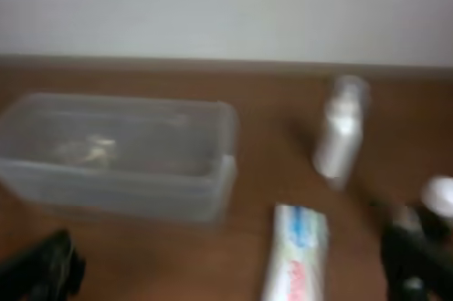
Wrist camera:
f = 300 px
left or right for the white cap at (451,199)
right

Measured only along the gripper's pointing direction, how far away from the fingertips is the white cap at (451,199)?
13.8 centimeters

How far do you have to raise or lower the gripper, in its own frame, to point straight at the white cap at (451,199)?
8.4 centimeters down

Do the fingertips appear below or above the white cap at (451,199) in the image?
below

